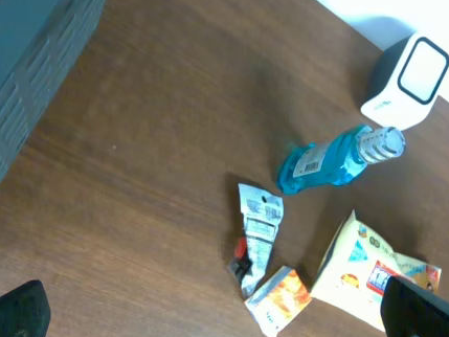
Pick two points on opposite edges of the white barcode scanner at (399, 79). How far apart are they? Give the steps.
Real size ~ 10.1 cm
Endpoints: (375, 67), (435, 97)
Size in pixels = sqrt((435 - 375)**2 + (97 - 67)**2) = 67 px
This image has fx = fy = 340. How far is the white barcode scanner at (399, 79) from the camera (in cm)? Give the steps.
Depth = focal length * real size / size in pixels = 340 * 10.1 / 67 = 51.3 cm
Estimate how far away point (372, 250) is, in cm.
46.3
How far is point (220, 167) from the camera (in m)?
0.442
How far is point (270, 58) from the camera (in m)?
0.497
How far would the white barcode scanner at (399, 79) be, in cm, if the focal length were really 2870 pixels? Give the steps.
Depth = focal length * real size / size in pixels = 2870 * 10.1 / 67 = 432.6 cm
